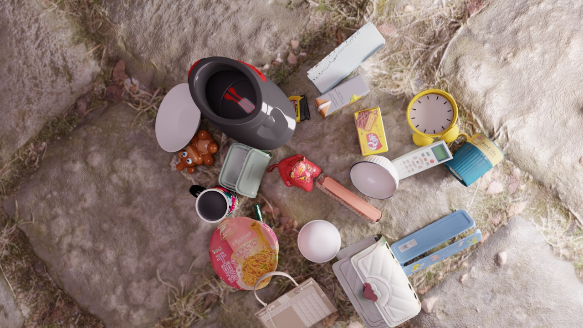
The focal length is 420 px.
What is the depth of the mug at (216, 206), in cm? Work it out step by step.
Endpoints: (195, 203), (238, 203)
Real span ≈ 10.7 cm
Span in pixels = 238 - 195 = 43 px
Depth = focal length · real span / span in pixels = 420 · 10.7 / 43 = 104.5 cm
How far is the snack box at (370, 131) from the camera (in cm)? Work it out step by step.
Endpoints: (366, 109), (375, 154)
Real span ≈ 11.0 cm
Span in pixels = √((375 - 366)² + (154 - 109)²) = 46 px
Depth = focal length · real span / span in pixels = 420 · 11.0 / 46 = 100.4 cm
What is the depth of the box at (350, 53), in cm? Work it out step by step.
Endpoints: (313, 84), (378, 30)
Real span ≈ 20.5 cm
Span in pixels = √((378 - 313)² + (84 - 30)²) = 85 px
Depth = focal length · real span / span in pixels = 420 · 20.5 / 85 = 101.3 cm
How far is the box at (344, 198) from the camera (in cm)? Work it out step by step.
Endpoints: (317, 177), (379, 220)
Real span ≈ 18.8 cm
Span in pixels = √((379 - 317)² + (220 - 177)²) = 75 px
Depth = focal length · real span / span in pixels = 420 · 18.8 / 75 = 105.3 cm
